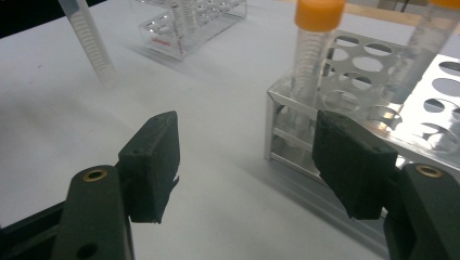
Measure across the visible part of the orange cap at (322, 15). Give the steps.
Actual span ~ 1.9 cm
Endpoints: (295, 15), (341, 15)
Apparent span = 341 - 295 = 46 px
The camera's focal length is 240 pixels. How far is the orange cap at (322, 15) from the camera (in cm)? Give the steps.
Distance from the camera = focal length * actual span / apparent span = 240 * 1.9 / 46 = 9.9 cm
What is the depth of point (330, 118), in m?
0.09
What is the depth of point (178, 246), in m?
0.16
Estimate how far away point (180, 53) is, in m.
0.31
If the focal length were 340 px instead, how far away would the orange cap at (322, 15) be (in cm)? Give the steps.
Distance from the camera = focal length * actual span / apparent span = 340 * 1.9 / 46 = 14.0 cm
